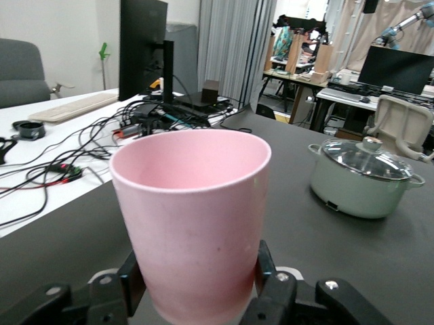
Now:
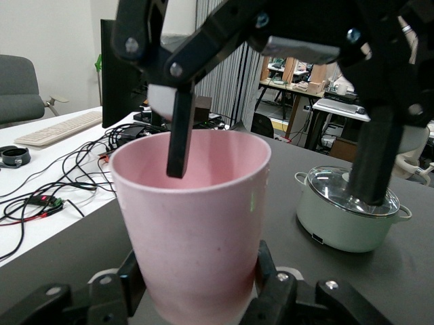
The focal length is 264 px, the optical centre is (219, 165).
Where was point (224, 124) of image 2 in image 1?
[232, 107]
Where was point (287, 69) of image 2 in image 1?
[290, 60]
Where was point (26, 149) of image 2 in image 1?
[41, 124]
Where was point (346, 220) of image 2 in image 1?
[362, 185]
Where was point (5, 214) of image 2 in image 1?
[28, 179]
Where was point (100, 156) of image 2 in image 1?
[114, 131]
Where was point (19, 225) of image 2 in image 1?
[42, 189]
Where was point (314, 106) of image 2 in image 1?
[318, 95]
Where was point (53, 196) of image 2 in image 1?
[72, 164]
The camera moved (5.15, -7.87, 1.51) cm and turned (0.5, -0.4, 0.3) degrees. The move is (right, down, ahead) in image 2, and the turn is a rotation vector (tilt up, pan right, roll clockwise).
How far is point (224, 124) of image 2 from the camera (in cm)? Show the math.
Match in image 1: (232, 107)
Lens distortion: small
Corrected for the turn = (232, 107) rotated by (-0.5, 0.4, -0.3) degrees = (234, 109)
Parallax in y = 109 - 124 = -15 px
Pixels from centre = 109 - 165 = -56 px
Depth = (focal length * move down - pixels from centre * move ahead) / parallax = (264 * (-7.87) - (-56) * 1.51) / (-15) = (-2077.68 - (-84.56)) / (-15) = -1993.12 / (-15) = 132.9 cm
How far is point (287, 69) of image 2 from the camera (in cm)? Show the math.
Match in image 1: (290, 60)
Lens distortion: small
Corrected for the turn = (290, 60) rotated by (-0.5, 0.4, -0.3) degrees = (291, 62)
Parallax in y = 62 - 69 = -7 px, too small to triangulate
Depth by eye ~ 266.4 cm
